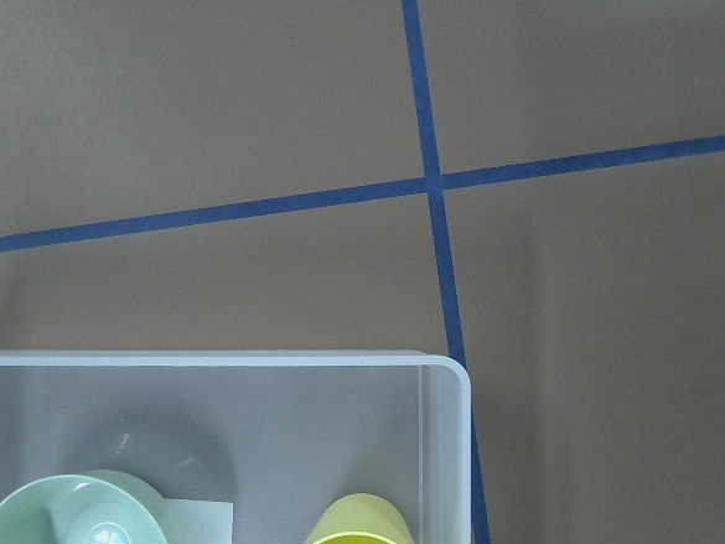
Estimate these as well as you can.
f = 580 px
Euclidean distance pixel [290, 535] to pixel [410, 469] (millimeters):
86
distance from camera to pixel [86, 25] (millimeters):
370
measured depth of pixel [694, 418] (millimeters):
350
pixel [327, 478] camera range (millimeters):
357
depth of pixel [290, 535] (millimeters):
357
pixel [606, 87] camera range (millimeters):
357
